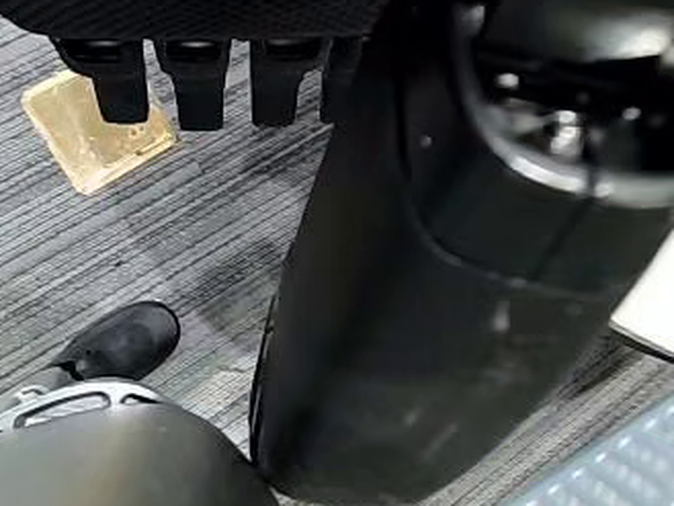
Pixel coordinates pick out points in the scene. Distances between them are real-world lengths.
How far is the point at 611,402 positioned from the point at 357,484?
0.759 meters

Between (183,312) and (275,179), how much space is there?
0.532ft

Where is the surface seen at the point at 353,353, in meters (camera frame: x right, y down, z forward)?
(0.001, 0.010, 0.066)

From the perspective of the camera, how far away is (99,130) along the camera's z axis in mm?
566

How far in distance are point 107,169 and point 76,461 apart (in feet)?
1.746

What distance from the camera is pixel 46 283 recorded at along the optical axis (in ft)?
1.798

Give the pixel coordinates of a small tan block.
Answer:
(97,125)

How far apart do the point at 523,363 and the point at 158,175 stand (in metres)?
0.563

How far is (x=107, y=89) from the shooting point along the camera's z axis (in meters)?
0.138

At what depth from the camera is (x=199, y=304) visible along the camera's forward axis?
23.42 inches

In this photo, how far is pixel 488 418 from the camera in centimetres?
6.8

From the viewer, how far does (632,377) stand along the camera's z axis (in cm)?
77.3

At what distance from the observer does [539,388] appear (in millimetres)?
65

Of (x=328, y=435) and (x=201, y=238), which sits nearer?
(x=328, y=435)

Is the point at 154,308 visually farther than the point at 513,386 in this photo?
Yes

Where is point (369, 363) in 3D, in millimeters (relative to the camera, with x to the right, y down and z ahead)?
(3, 11, 65)

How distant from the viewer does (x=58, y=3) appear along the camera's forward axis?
0.246ft

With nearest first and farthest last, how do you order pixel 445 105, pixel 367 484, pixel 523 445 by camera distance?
pixel 445 105 → pixel 367 484 → pixel 523 445
